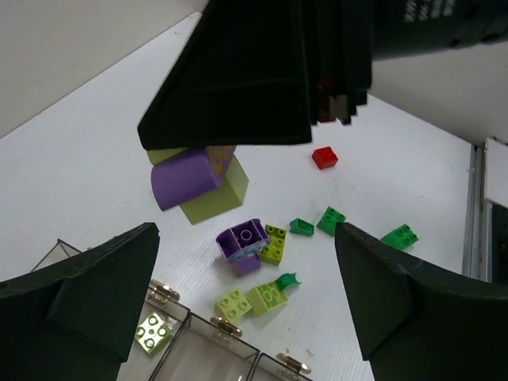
Question: If something moved straight from the lens to each object at the same pace, which trip, to the yellow-green square lego at x=233, y=305 or the yellow-green brick at x=228, y=196, would be quicker? Return JSON.
Answer: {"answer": "the yellow-green brick"}

Question: If the two objects were actually the same size, which would look bigger in the image, the yellow-green square lego at x=233, y=305 or the purple brick at x=194, y=172? Return JSON.
Answer: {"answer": "the purple brick"}

